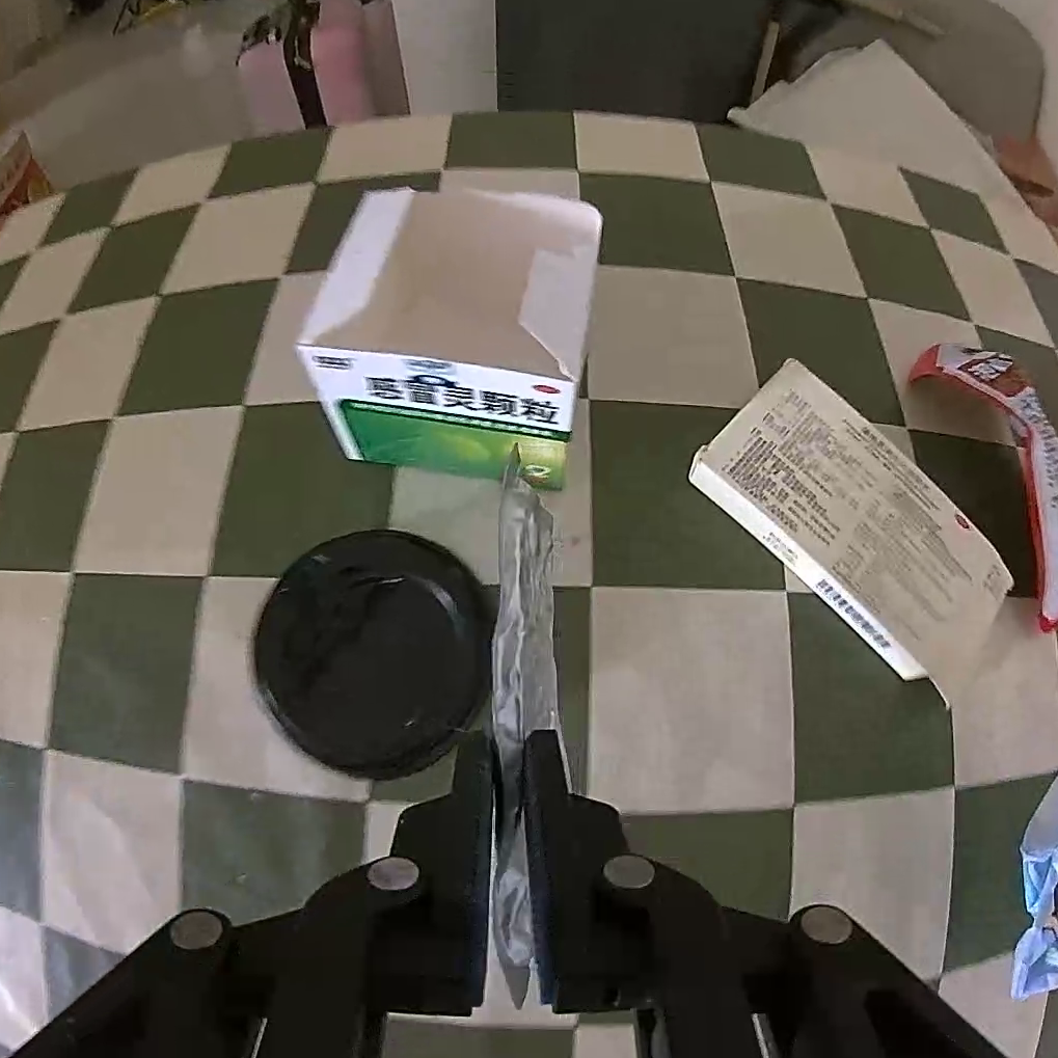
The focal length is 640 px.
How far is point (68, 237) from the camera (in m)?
0.314
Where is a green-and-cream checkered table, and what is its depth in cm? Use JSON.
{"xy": [104, 542], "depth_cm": 24.2}
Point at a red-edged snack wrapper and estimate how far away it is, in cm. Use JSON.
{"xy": [1038, 480], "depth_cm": 20.6}
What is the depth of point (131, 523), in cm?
24.4
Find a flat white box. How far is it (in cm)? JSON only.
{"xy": [851, 521], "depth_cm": 22.6}
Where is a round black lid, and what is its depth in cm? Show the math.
Pixel: (371, 651)
Edges: (319, 763), (430, 541)
Apparent size = √((430 - 319)² + (763 - 541)²) = 248 px
Real size ≈ 8.5 cm
Distance = focal length × real size / apparent size = 640 × 8.5 / 248 = 21.9 cm
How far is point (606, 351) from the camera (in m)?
0.259
